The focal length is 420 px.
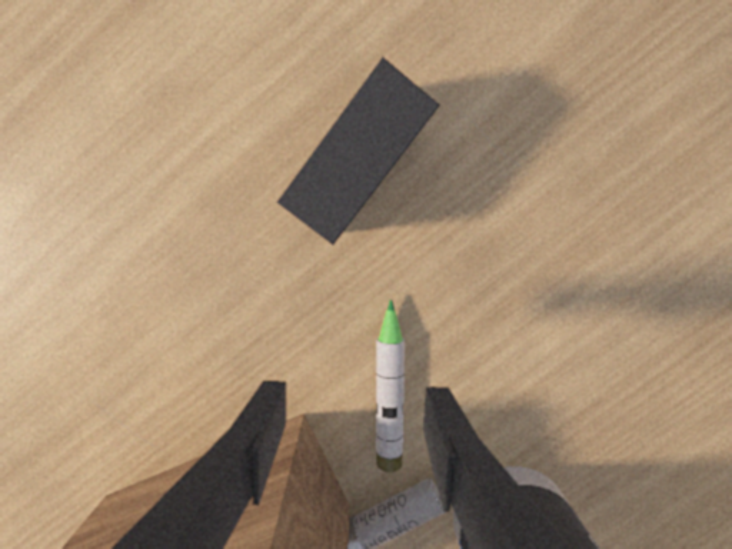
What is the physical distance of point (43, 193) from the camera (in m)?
0.204

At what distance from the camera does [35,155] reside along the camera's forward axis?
0.659ft

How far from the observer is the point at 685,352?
225 millimetres

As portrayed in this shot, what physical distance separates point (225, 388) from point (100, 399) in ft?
0.216

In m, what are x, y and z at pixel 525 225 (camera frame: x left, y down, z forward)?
(-0.079, -0.025, 0.211)

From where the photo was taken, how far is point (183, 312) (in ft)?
0.709

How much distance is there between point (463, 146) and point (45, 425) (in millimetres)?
261

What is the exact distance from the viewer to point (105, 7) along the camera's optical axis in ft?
0.623

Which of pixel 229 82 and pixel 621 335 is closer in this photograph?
pixel 229 82

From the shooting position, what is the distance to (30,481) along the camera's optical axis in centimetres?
23.1

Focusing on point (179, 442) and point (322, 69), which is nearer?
point (322, 69)

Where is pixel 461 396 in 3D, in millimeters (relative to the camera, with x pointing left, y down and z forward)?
(-51, 65, 227)

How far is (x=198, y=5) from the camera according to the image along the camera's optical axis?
0.190 m

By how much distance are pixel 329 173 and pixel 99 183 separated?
126 millimetres

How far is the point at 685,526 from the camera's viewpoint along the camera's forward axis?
0.802ft

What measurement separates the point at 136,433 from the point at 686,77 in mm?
328
